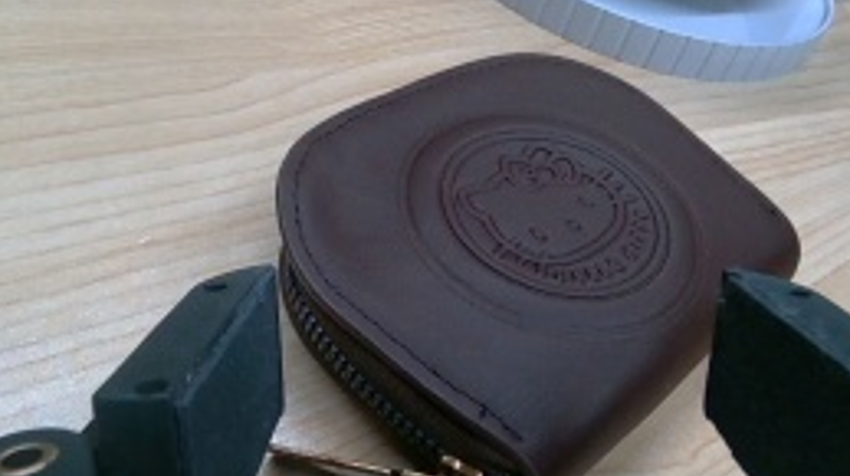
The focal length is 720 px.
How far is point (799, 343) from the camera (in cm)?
8.0
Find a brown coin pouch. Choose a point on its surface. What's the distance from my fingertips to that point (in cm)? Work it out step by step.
Where the fingertips would meet: pixel (487, 323), depth ≈ 11.4 cm
Brown coin pouch: pixel (516, 218), depth ≈ 14.5 cm
Ahead = object depth − fingertip depth = 14.5 − 11.4 = 3.1 cm
Right of the fingertips ≈ 0.9 cm
Down from the fingertips ≈ -1.9 cm
Straight-line distance = √(ahead² + right² + down²) = √(3.1² + 0.9² + (-1.9)²) = 3.7 cm
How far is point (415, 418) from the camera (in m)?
0.122
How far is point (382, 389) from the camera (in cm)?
12.4
